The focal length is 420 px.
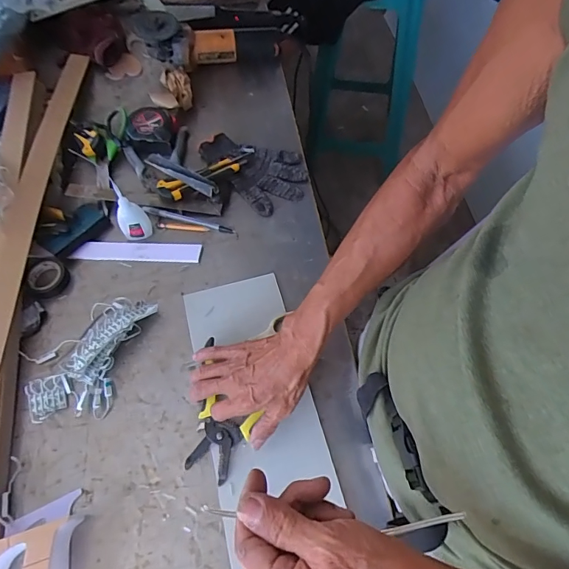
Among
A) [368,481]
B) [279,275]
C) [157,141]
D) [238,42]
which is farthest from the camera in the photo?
[238,42]

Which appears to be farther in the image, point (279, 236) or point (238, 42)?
point (238, 42)

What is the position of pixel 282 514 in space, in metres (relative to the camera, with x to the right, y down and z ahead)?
(-0.001, 0.145, 0.264)

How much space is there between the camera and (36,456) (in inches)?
20.23

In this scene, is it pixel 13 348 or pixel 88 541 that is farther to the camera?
pixel 13 348

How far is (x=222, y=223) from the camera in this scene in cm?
67.1

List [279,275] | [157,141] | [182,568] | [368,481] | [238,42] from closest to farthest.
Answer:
1. [182,568]
2. [368,481]
3. [279,275]
4. [157,141]
5. [238,42]

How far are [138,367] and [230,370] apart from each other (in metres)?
0.163

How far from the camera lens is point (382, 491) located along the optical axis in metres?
0.537

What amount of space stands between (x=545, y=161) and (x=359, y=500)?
0.456 metres

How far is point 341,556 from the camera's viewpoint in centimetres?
23.8

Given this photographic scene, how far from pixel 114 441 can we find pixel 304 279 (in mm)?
334

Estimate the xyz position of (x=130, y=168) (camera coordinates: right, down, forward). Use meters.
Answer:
(-0.267, -0.201, 0.722)

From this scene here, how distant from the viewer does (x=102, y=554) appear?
465 millimetres

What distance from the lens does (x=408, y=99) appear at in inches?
58.95

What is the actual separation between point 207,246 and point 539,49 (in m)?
0.492

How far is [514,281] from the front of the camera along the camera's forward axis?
11.27 inches

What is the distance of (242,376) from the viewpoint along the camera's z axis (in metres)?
0.459

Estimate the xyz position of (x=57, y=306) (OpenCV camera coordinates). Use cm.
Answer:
(-33.2, 3.3, 60.8)

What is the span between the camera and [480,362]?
28.1 centimetres

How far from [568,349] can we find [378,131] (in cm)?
193.3

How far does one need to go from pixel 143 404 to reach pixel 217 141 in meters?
0.457

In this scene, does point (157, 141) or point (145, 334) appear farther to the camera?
point (157, 141)
